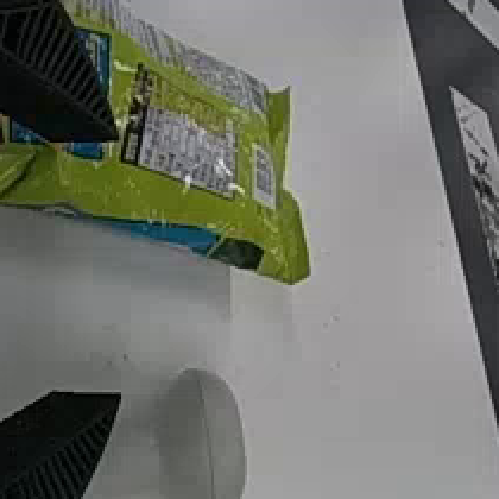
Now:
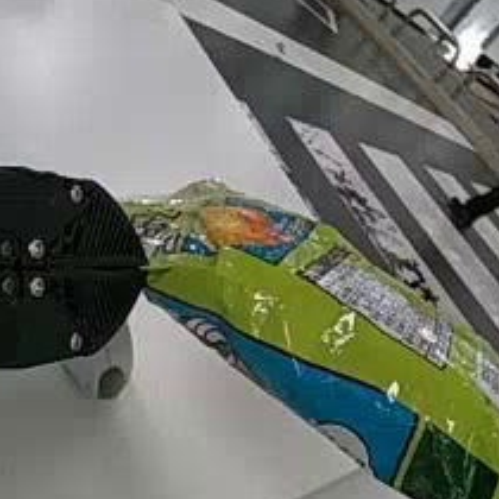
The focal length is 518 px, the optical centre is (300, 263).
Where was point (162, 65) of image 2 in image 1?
[361, 46]
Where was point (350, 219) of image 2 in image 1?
[475, 217]
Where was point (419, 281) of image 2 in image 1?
out of view
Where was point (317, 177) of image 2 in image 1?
[458, 160]
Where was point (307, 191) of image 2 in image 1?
[445, 172]
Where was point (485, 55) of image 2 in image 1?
out of view
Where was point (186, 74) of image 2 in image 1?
[382, 63]
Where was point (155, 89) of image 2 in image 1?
[345, 78]
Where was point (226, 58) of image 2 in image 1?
[411, 2]
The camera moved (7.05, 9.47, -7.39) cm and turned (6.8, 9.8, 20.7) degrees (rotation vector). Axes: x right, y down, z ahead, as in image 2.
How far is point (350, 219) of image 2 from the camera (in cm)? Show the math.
Match in image 1: (475, 217)
Lens distortion: small
Corrected for the turn = (475, 217) rotated by (-6.8, -9.8, -20.7) degrees = (366, 237)
Parallax in y = 237 - 219 = 18 px
Pixels from centre = 237 - 263 = -26 px
Depth = (focal length × move down - pixels from centre × move ahead) / parallax = (518 × 9.47 - (-26) × (-7.39)) / 18 = (4905.46 - 192.14) / 18 = 4713.32 / 18 = 261.9 cm
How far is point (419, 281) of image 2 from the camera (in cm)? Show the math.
Match in image 1: out of view, so can't triangulate
Depth ≈ 266.0 cm
